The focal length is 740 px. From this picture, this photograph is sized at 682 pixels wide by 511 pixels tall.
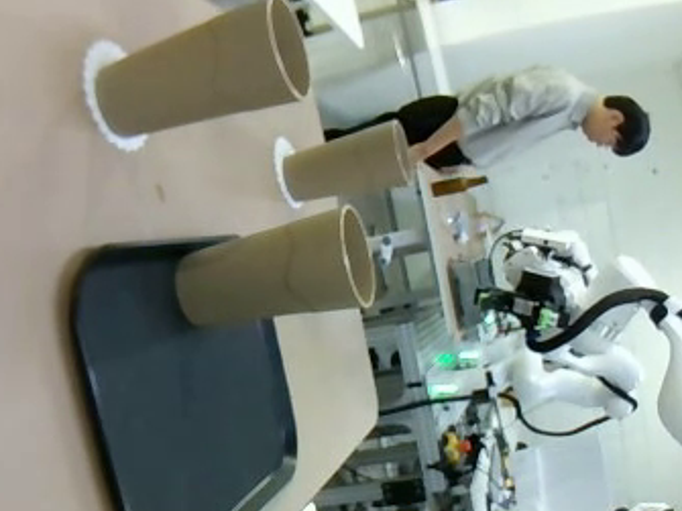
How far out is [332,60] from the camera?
407.0 cm

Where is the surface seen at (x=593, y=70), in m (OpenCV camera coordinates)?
(1.664, -1.270, 4.682)

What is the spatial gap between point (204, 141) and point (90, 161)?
0.22m

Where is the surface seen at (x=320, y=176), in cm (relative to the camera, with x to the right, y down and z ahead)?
(-2.6, -10.2, 95.0)

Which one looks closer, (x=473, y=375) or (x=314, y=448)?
(x=314, y=448)

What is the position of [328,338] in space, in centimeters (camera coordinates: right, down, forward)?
(-1.7, 11.5, 102.0)

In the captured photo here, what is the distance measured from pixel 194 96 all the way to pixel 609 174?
5103mm

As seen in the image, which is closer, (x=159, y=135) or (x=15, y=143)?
(x=15, y=143)

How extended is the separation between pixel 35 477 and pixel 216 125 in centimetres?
47.8

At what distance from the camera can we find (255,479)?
69.9 centimetres

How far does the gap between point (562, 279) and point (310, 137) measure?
455mm

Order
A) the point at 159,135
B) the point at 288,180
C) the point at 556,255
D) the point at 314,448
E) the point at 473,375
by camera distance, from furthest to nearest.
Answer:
the point at 473,375, the point at 556,255, the point at 288,180, the point at 314,448, the point at 159,135

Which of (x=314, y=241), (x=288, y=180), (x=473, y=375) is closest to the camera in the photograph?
(x=314, y=241)

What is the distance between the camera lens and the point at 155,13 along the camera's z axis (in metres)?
0.70

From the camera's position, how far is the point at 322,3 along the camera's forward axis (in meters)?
1.44

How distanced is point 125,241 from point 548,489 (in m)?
2.22

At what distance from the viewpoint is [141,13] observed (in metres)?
0.68

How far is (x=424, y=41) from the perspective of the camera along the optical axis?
3.71 meters

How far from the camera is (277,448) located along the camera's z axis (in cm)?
76.9

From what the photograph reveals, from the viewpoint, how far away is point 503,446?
280.0 centimetres

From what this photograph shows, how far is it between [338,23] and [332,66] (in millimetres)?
2572

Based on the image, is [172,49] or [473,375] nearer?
[172,49]

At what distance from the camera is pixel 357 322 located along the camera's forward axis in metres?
1.18
